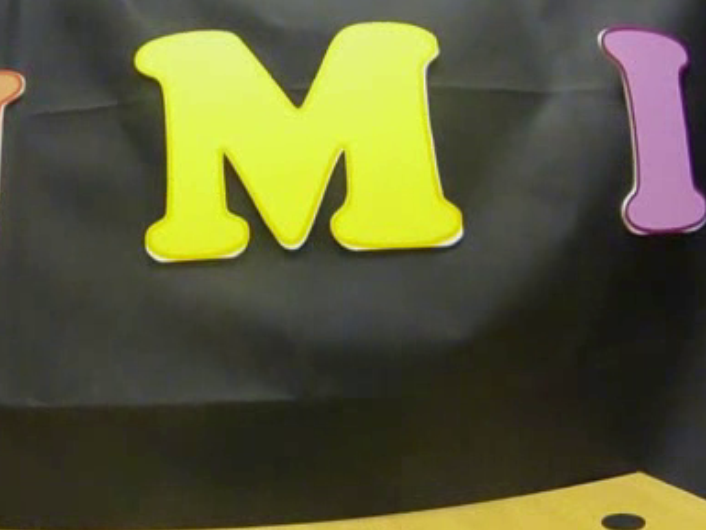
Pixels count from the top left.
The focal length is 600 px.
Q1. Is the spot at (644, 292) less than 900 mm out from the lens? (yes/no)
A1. Yes.

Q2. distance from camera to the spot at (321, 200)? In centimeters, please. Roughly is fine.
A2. 62 cm.

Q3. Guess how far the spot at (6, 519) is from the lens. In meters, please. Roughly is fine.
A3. 0.51 m.

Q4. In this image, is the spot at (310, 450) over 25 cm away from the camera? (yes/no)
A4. Yes.

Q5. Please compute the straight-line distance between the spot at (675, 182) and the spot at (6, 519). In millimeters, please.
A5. 916 mm.

